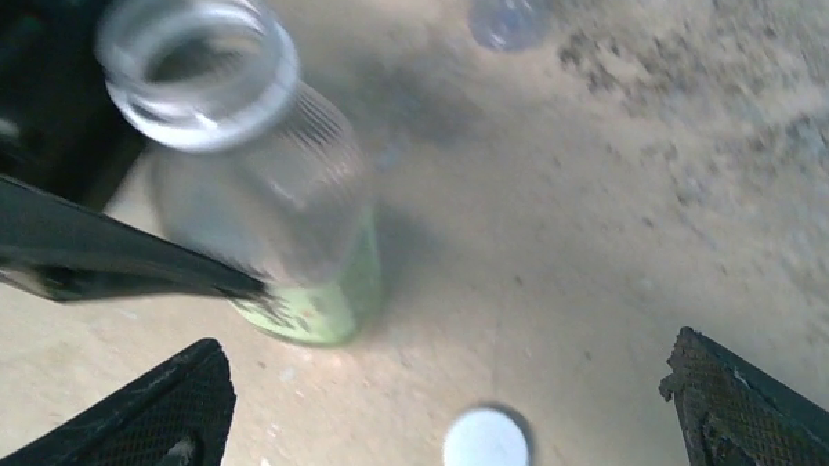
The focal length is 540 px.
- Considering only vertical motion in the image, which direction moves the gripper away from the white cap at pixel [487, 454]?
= up
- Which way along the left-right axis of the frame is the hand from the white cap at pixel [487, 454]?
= left
